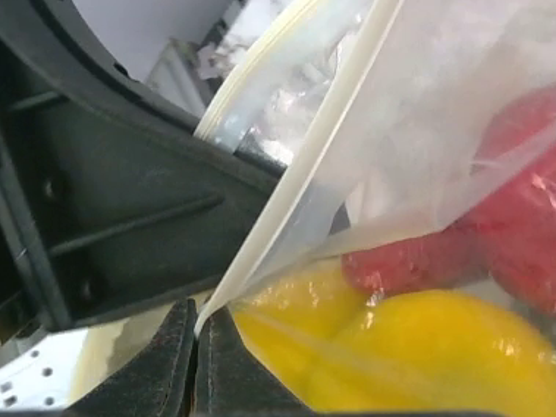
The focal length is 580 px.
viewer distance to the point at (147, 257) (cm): 16.2
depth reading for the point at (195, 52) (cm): 57.3
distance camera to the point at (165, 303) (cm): 16.1
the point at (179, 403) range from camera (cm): 8.1
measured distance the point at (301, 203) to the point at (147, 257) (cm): 4.6
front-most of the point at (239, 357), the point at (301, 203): point at (239, 357)
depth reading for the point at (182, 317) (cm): 12.3
